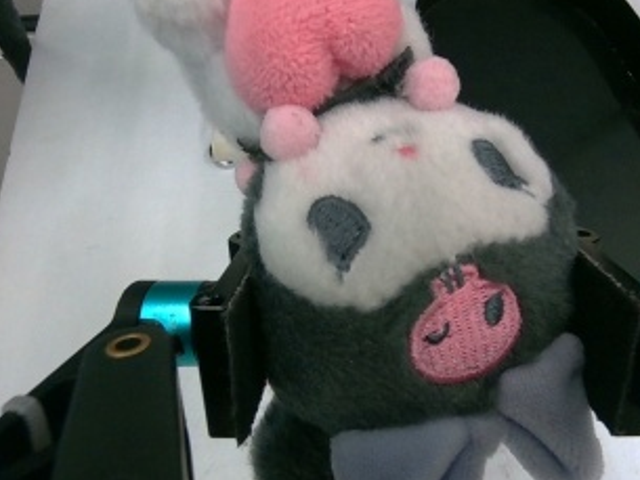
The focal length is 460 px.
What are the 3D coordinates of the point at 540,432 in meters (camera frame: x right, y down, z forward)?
(0.031, 0.027, 0.061)

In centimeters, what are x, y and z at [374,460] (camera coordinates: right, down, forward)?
(0.7, 2.9, 6.0)

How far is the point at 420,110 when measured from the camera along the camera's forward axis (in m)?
0.06

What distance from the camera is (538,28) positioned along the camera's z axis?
0.34 meters

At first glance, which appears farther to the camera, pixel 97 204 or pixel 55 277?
pixel 97 204

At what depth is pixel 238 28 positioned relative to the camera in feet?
0.20

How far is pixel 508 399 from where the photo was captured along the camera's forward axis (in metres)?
0.06

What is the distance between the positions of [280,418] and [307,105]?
1.90 inches

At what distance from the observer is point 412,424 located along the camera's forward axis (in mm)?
60

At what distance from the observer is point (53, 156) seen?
1.023 ft

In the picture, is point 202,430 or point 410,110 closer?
point 410,110

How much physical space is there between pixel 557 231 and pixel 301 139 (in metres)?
0.04

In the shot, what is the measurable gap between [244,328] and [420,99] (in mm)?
42

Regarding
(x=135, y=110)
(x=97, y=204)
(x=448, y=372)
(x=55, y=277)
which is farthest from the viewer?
(x=135, y=110)

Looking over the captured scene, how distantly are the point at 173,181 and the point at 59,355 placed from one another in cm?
11.6

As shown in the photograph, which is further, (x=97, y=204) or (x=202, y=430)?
(x=97, y=204)

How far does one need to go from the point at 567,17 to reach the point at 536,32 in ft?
0.10

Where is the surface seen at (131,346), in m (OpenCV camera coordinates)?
(-0.026, 0.015, 0.065)

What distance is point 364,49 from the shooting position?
6.0 cm

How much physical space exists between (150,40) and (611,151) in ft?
1.13

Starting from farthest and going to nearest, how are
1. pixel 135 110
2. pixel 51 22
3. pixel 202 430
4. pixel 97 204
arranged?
1. pixel 51 22
2. pixel 135 110
3. pixel 97 204
4. pixel 202 430

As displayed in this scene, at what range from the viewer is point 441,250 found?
0.180 feet

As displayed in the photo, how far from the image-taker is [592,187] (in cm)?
27.2
